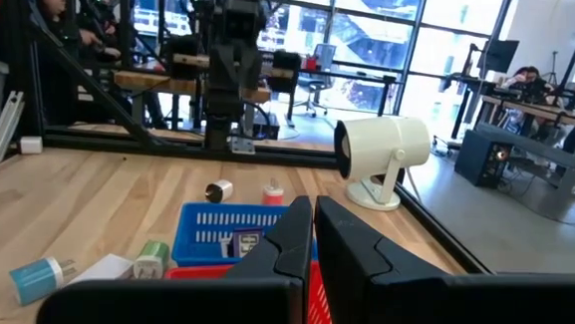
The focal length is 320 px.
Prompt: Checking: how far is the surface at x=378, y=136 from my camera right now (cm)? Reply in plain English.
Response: The depth of the surface at x=378, y=136 is 55.7 centimetres.

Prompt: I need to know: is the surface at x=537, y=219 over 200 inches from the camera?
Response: No

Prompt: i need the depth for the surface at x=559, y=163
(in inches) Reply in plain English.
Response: The z-distance from the camera to the surface at x=559, y=163 is 105.5 inches.

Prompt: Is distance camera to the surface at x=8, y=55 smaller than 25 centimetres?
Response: No

